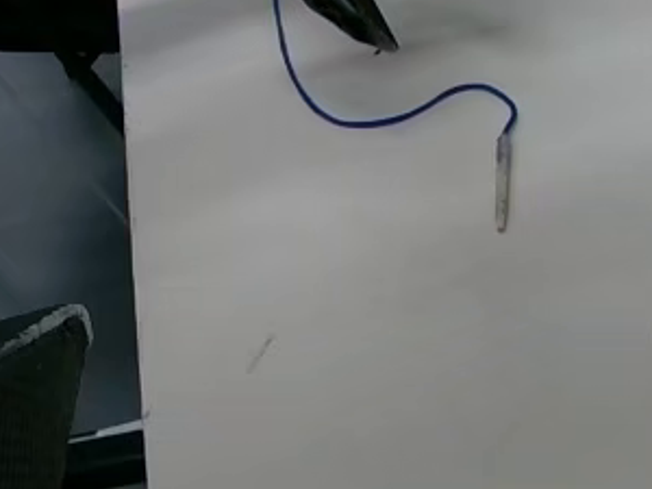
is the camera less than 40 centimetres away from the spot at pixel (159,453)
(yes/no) Yes.
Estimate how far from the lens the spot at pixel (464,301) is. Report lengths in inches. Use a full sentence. The spot at pixel (464,301) has a depth from the camera of 12.0 inches.
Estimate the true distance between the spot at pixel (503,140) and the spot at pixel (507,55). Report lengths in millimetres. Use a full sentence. As the crow flies, the spot at pixel (503,140) to the spot at pixel (507,55) is 70 millimetres.
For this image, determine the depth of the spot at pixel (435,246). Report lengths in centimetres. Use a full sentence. The estimated depth of the spot at pixel (435,246) from the camera is 32.6 centimetres.
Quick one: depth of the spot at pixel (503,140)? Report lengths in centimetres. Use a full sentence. The spot at pixel (503,140) has a depth from the camera of 36.3 centimetres.
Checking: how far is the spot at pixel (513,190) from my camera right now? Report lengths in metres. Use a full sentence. The depth of the spot at pixel (513,190) is 0.345 metres.
